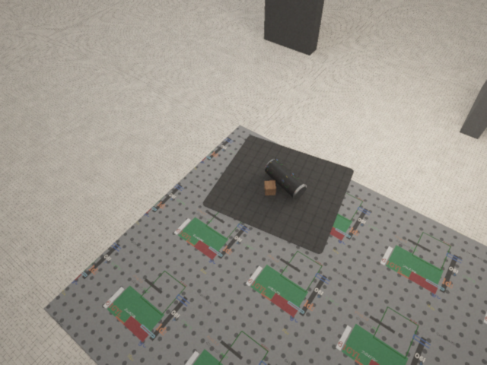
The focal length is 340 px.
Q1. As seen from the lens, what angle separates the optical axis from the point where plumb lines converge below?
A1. 38°.

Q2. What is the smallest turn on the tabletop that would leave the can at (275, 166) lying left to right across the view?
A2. 52°.

